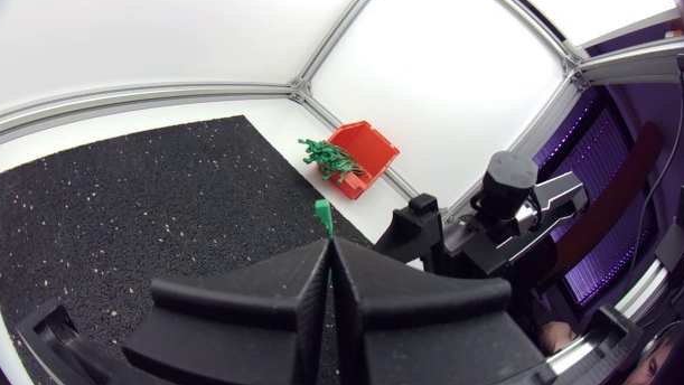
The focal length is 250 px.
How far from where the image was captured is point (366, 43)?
29.61 inches

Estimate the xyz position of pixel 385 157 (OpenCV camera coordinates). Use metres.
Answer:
(0.129, -0.103, 0.736)

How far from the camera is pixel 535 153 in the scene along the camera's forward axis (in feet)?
2.082

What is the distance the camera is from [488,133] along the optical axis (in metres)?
0.709

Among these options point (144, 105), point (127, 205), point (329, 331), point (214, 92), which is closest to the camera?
point (127, 205)

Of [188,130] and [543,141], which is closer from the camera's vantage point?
[188,130]

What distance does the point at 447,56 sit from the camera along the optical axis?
67.6 cm

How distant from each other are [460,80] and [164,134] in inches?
31.84

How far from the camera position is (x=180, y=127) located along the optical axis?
1.298 ft

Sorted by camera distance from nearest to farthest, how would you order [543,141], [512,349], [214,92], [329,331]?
[512,349], [329,331], [214,92], [543,141]

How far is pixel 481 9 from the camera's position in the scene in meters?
0.568

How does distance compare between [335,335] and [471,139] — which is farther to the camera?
[471,139]

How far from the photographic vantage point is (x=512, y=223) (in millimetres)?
241

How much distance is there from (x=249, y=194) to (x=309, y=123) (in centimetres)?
46.3

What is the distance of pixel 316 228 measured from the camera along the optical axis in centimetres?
45.7

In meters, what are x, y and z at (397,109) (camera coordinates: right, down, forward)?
(0.188, -0.274, 0.796)

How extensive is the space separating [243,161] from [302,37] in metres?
0.494

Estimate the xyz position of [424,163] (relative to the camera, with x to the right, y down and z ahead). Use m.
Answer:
(0.281, -0.093, 0.823)

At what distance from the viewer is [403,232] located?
0.232 meters

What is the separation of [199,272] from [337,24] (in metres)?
0.838

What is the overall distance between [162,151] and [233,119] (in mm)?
221

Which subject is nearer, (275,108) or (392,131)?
(275,108)

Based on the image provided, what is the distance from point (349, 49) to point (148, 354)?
917 mm
